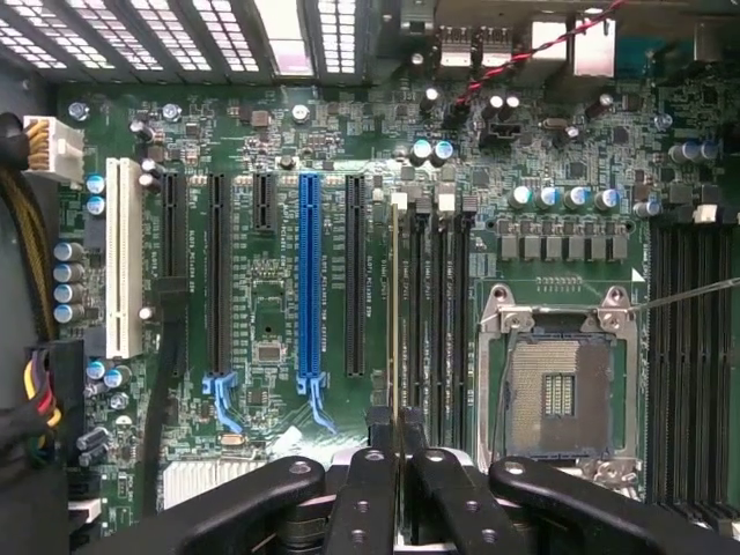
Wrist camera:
The camera is separated from the spot at [503, 245] by 20.5 cm.
Given the spot at [32, 406] and the spot at [509, 404], the farther one from the lens is the spot at [509, 404].
The spot at [503, 245] lies at a distance from the spot at [206, 285] of about 13.5 cm.
The 3D distance between the spot at [655, 68] and the spot at [611, 379] comes to 14.8 cm.
A string stretched from the spot at [509, 404] to the spot at [32, 406] would measure 19.1 cm.
The spot at [655, 68] lies at roughly 21.1 cm from the camera.
In this image, the depth of the spot at [618, 127] is roughly 21.2 cm.
The spot at [611, 379] lies at roughly 21.2 cm from the camera.
